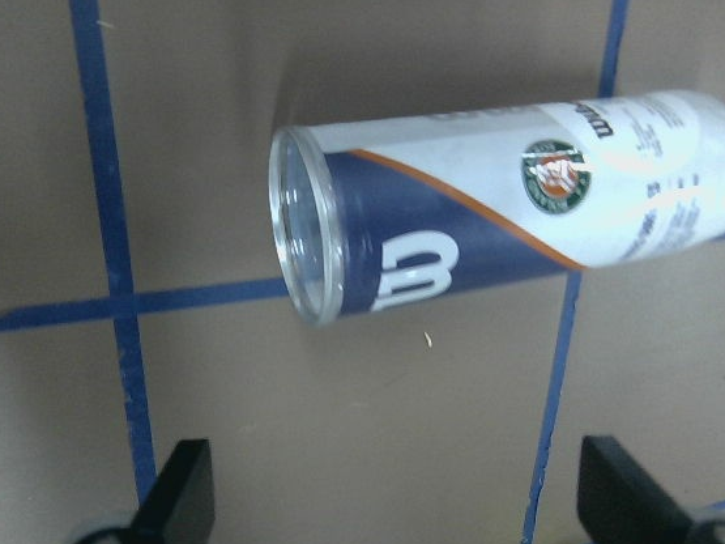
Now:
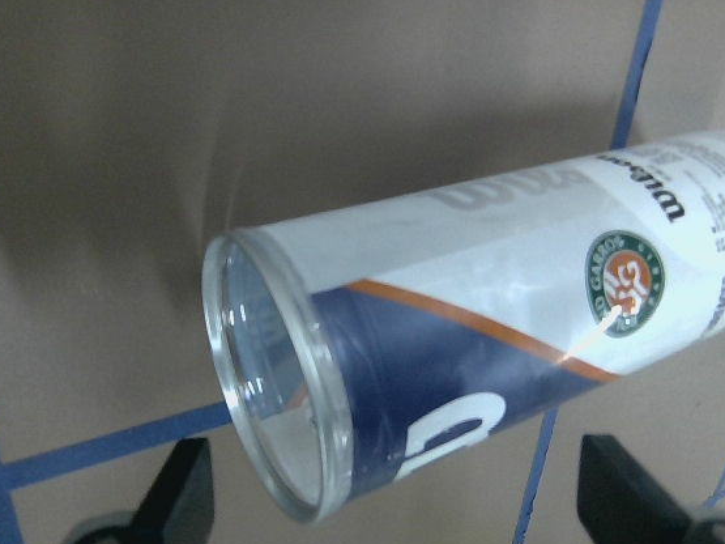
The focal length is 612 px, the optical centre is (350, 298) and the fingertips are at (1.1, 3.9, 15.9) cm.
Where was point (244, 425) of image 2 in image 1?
[288, 271]
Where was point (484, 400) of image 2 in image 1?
[440, 239]
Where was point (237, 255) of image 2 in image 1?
[292, 148]
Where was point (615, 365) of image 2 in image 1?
[553, 241]
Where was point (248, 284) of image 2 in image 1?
[299, 171]
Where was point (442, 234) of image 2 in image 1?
[419, 131]
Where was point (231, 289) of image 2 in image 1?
[288, 175]
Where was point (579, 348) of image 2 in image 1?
[516, 216]
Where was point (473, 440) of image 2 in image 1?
[440, 279]
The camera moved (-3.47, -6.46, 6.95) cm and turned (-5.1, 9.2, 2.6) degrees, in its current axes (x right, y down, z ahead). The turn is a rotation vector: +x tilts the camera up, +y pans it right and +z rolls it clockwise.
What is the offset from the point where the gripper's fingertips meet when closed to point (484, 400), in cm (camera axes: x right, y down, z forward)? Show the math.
Same point in image 1: (440, 239)
Lens distortion: small
Corrected for the turn = (440, 239) rotated by (5.1, -9.2, -2.6) degrees = (338, 182)
Parallax in y = 182 - 400 = -218 px
Pixels from centre = 182 - 298 = -116 px
Depth = (focal length * move down - pixels from centre * move ahead) / parallax = (612 * (-6.46) - (-116) * 6.95) / (-218) = (-3953.52 - (-806.2)) / (-218) = -3147.32 / (-218) = 14.4 cm
Right of the camera = (x - centre x) * depth / focal length = (484 - 350) * 14.4 / 612 = 3.2 cm
Down from the camera = (y - centre y) * depth / focal length = (400 - 298) * 14.4 / 612 = 2.4 cm
Offset = (right, down, depth) - fingertips = (3.2, 2.4, 14.4) - (1.1, 3.9, 15.9) = (2.1, -1.5, -1.5) cm
Would the fingertips close on that exact spot? maybe
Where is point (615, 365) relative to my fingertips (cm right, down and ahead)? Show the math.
Same point in image 1: (553, 241)
Lens distortion: small
Corrected for the turn = (553, 241) rotated by (5.1, -9.2, -2.6) degrees = (447, 182)
Parallax in y = 182 - 365 = -183 px
Pixels from centre = 182 - 298 = -116 px
Depth = (focal length * move down - pixels from centre * move ahead) / parallax = (612 * (-6.46) - (-116) * 6.95) / (-183) = (-3953.52 - (-806.2)) / (-183) = -3147.32 / (-183) = 17.2 cm
Right of the camera = (x - centre x) * depth / focal length = (615 - 350) * 17.2 / 612 = 7.4 cm
Down from the camera = (y - centre y) * depth / focal length = (365 - 298) * 17.2 / 612 = 1.9 cm
Offset = (right, down, depth) - fingertips = (7.4, 1.9, 17.2) - (1.1, 3.9, 15.9) = (6.3, -2.0, 1.3) cm
Would the fingertips close on that exact spot? no
